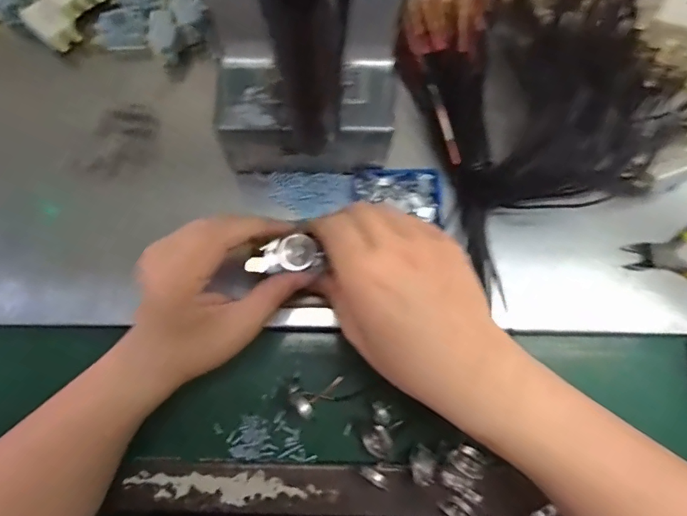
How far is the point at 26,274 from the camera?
4.043 feet

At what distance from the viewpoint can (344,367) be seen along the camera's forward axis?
0.38 metres

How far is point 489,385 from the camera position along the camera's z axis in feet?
0.83

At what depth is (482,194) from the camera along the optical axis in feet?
1.28

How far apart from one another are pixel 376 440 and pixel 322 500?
63mm

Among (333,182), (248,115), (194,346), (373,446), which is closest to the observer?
(194,346)

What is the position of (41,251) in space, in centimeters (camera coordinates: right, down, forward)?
(-80.9, -1.8, 124.9)

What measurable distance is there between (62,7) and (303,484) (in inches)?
17.61

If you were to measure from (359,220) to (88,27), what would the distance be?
1.094 ft

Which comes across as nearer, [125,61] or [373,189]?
[373,189]

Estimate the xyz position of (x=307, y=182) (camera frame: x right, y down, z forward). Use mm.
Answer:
(-30, -62, 396)

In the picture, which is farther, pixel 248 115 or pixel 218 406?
pixel 218 406

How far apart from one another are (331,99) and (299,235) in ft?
0.29

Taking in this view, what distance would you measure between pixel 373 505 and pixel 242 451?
107 mm

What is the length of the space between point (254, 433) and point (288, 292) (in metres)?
0.14

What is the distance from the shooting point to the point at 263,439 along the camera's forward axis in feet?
1.23

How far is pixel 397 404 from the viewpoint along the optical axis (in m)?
0.37

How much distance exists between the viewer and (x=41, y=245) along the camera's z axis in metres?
1.24

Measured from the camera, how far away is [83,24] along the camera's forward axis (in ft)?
1.38

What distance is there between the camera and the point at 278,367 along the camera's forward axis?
383 mm

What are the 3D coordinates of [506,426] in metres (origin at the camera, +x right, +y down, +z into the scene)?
(0.083, 0.086, 0.252)

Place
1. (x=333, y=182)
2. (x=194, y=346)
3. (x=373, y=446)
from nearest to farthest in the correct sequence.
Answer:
1. (x=194, y=346)
2. (x=373, y=446)
3. (x=333, y=182)
